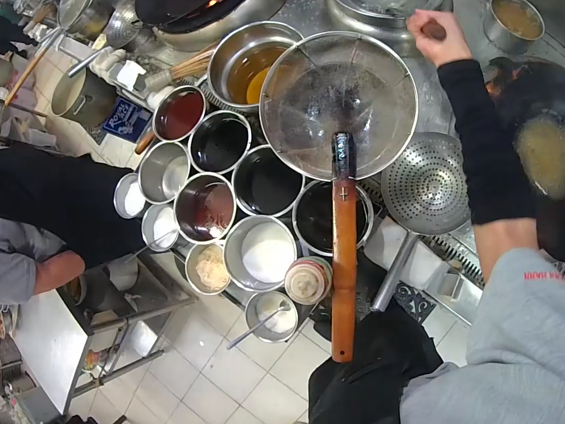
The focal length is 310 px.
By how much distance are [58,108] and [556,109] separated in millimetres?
2195

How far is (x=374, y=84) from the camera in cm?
56.9

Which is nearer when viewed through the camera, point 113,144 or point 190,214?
point 190,214

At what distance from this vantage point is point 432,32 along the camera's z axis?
37.4 centimetres

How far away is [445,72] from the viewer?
385 mm

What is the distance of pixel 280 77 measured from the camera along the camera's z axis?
0.597m

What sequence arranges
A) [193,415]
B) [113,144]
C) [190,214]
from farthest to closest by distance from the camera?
[113,144], [193,415], [190,214]

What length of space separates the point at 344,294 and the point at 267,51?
60.8cm

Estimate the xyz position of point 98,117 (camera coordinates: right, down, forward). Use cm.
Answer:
(-107.2, -57.0, 153.7)

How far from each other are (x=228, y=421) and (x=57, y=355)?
1.150 meters

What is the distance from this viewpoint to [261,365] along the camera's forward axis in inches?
60.52

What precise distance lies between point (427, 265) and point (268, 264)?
37.4 cm

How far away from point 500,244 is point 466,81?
0.235m

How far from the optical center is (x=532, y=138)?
57.3cm

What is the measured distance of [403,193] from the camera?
710 mm

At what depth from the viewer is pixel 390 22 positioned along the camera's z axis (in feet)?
2.260

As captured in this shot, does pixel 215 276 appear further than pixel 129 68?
No

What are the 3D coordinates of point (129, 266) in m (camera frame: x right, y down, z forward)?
(-0.837, 0.279, 1.540)

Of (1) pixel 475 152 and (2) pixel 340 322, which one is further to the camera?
(2) pixel 340 322

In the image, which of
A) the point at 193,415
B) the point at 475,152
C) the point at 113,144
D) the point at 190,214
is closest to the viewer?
the point at 475,152

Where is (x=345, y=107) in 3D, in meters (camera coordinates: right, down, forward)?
(0.123, -0.212, 0.600)

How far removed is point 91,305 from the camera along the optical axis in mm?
1288

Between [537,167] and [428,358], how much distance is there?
1.737 feet
